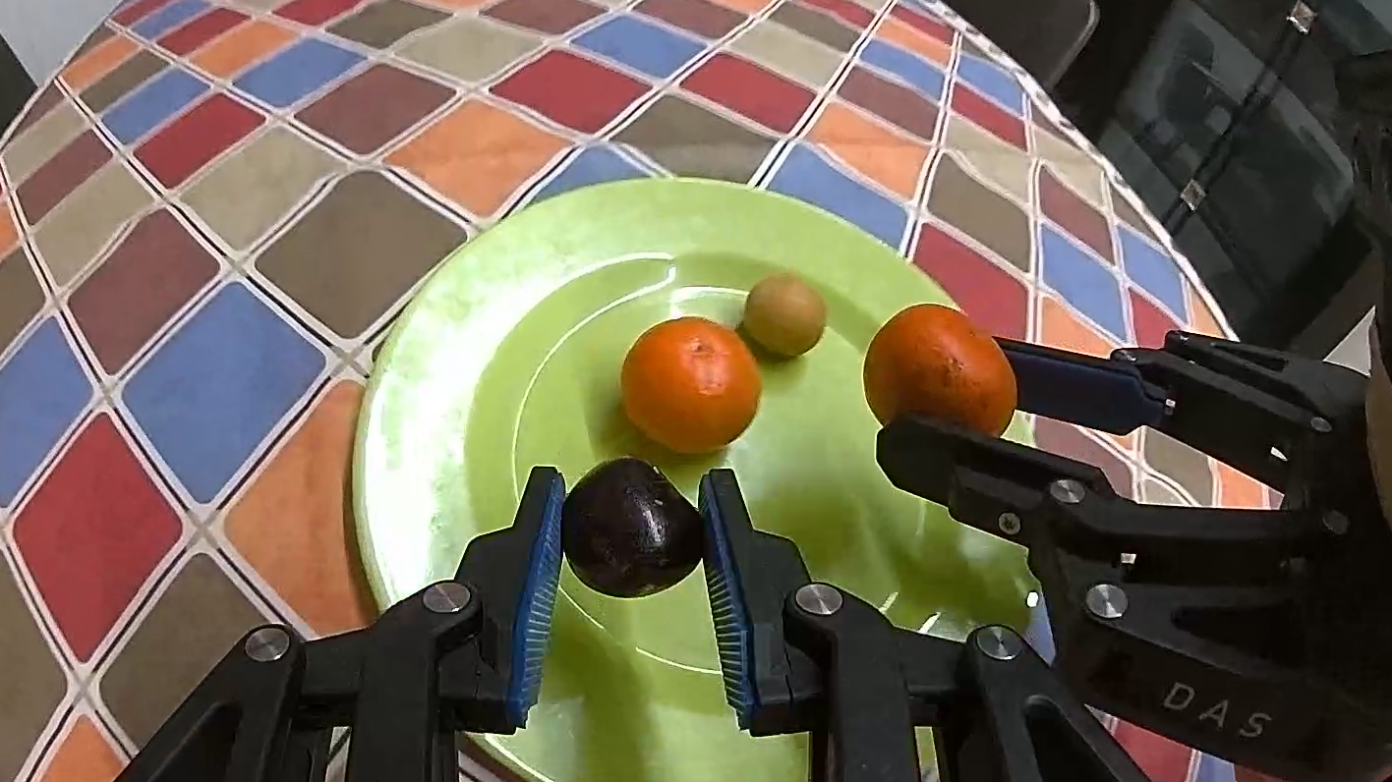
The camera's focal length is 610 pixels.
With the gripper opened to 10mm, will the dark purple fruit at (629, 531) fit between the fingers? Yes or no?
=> no
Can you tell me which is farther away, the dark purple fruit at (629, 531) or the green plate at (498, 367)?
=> I think the green plate.
